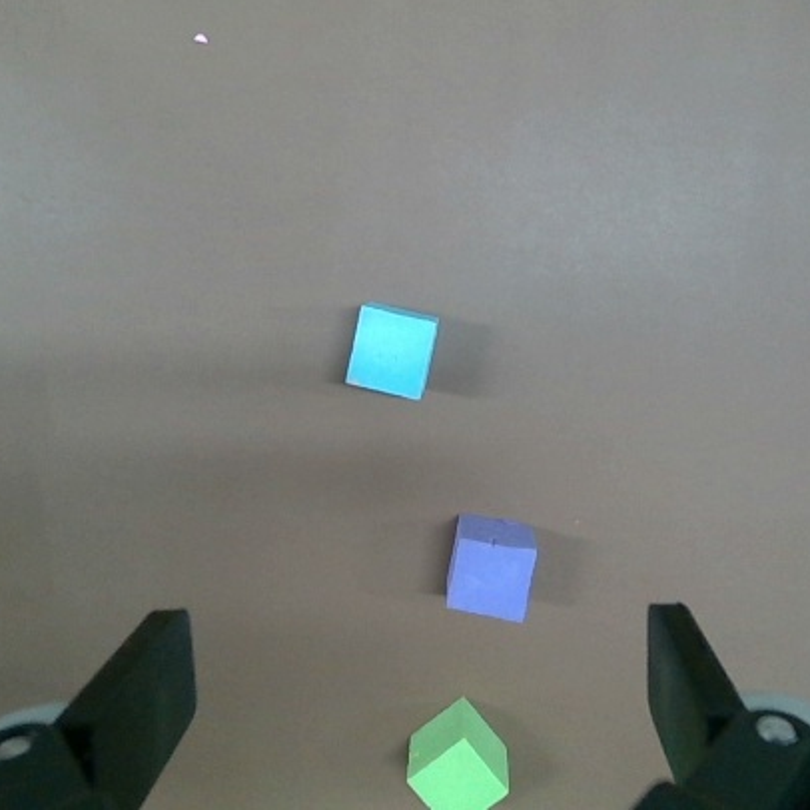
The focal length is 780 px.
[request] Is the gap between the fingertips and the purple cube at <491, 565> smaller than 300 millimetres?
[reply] No.
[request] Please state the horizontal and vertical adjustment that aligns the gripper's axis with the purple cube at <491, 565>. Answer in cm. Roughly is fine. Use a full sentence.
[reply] It's 3 centimetres to the right and 17 centimetres down in the gripper's frame.
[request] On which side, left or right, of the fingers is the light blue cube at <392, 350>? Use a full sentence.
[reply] To reach the light blue cube at <392, 350>, the hand has to go left.
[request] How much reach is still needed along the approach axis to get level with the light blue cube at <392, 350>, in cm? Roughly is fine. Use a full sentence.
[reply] Along the tool axis, the light blue cube at <392, 350> sits beyond the tool tip by 42 centimetres.
